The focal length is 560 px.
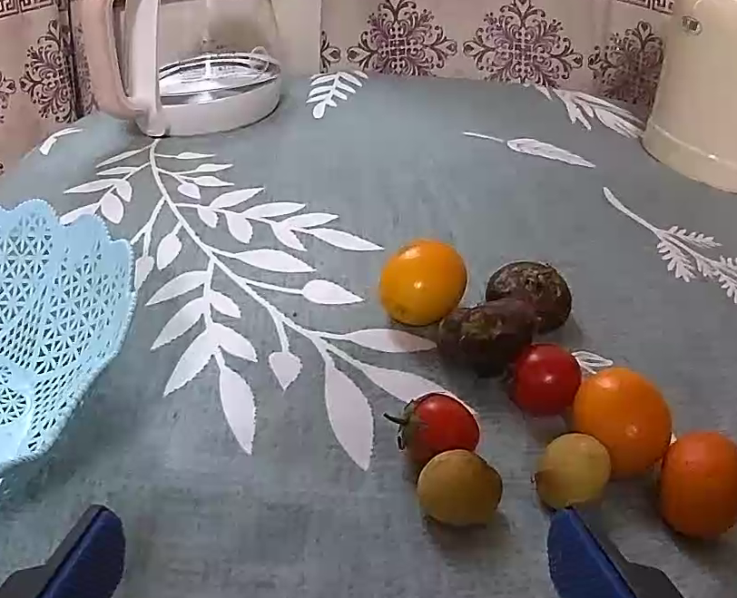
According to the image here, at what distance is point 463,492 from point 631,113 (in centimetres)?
56.8

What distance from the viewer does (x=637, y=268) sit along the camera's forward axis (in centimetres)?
31.3

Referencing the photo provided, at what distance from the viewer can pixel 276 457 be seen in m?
0.195

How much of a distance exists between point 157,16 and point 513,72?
439mm

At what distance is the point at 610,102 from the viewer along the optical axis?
0.588 m

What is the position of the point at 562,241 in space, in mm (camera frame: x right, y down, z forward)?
(119, -37, 330)

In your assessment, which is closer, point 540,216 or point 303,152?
point 540,216

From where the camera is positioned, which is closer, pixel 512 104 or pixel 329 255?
pixel 329 255

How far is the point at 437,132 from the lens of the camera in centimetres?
46.0

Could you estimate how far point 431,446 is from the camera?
185 millimetres

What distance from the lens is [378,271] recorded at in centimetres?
29.5

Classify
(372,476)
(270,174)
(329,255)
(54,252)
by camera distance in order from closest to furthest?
1. (372,476)
2. (54,252)
3. (329,255)
4. (270,174)

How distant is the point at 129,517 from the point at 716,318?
312mm

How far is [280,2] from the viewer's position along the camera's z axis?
629 millimetres

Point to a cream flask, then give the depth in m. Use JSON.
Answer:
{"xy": [714, 64], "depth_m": 0.400}

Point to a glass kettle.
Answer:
(201, 37)

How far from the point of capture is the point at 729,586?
0.148 metres

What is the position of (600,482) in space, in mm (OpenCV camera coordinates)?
(79, 60, 170)

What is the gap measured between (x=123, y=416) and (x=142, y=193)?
0.200 meters
